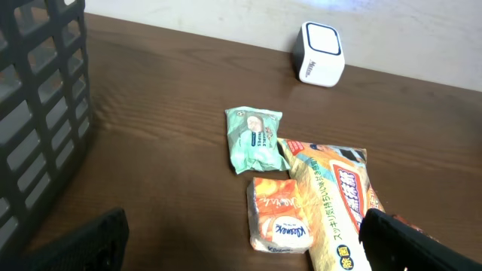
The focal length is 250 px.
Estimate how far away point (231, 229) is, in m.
0.243
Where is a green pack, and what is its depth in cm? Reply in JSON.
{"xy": [253, 123], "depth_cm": 31.7}
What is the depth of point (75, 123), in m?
0.212
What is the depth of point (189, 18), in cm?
53.0
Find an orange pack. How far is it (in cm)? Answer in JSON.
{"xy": [276, 217], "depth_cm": 23.4}
